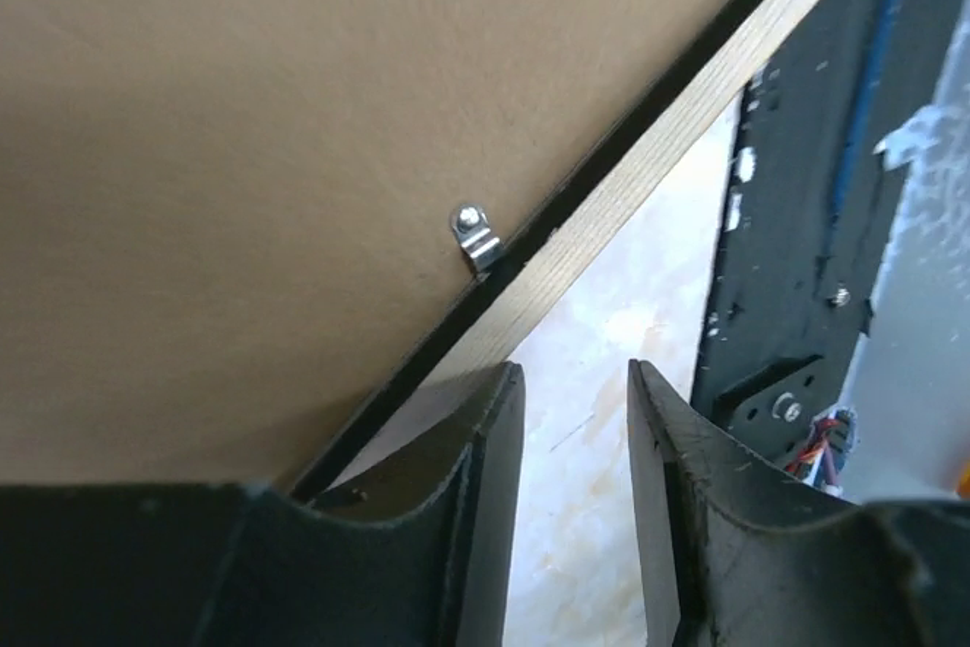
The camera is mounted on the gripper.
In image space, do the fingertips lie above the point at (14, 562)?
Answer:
Yes.
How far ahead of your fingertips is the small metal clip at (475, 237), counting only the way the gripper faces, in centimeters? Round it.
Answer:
2 centimeters.
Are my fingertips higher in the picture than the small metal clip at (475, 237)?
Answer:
No.
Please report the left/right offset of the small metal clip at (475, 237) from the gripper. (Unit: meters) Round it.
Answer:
I'd say 0.02 meters left.
